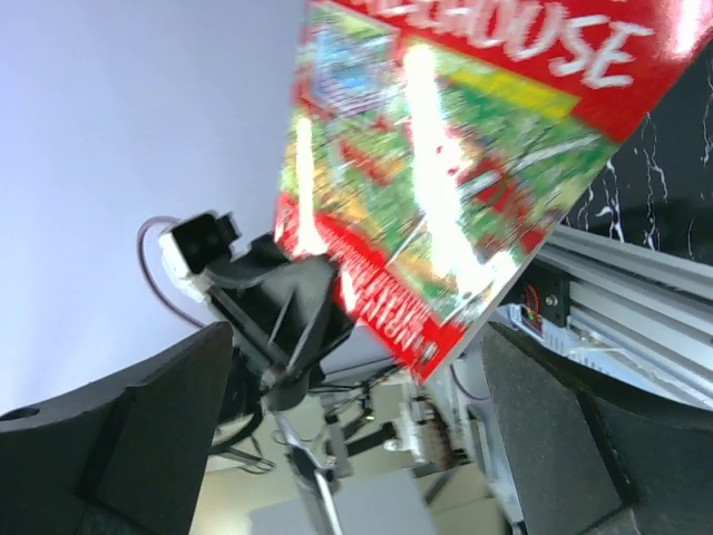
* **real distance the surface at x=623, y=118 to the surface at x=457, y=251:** 2.9 inches
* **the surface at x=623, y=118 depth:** 4.8 inches
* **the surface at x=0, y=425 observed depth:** 2.5 inches
